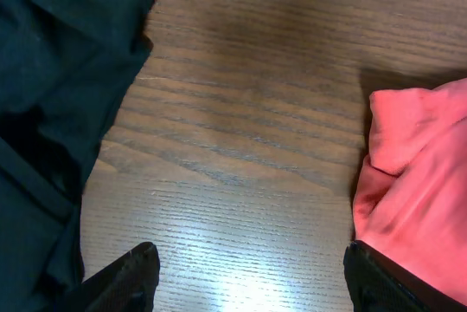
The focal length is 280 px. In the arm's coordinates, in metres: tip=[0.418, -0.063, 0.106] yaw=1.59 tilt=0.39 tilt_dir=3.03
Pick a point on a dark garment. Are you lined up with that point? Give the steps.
Dark garment: pixel (61, 50)
Going straight down, the gripper lands at: (243, 191)
Gap right in the image ≈ -0.122 m
Gap up in the image ≈ 0.095 m
Image right, in the arm's axes = (cos(yaw), sin(yaw)) = (cos(1.59), sin(1.59)) = (-0.019, 1.000)
Image up, in the arm's axes = (-sin(yaw), cos(yaw)) = (-1.000, -0.019)
Move = gap right × image right + gap up × image up = -0.122 × (-0.019, 1.000) + 0.095 × (-1.000, -0.019) = (-0.093, -0.124) m
New position = tip + move = (0.418, -0.063) + (-0.093, -0.124) = (0.325, -0.187) m
Distance to move = √((-0.093)² + (-0.124)²) = 0.155 m
Lined up (within 0.02 m)? 0.155 ≥ 0.02, so no
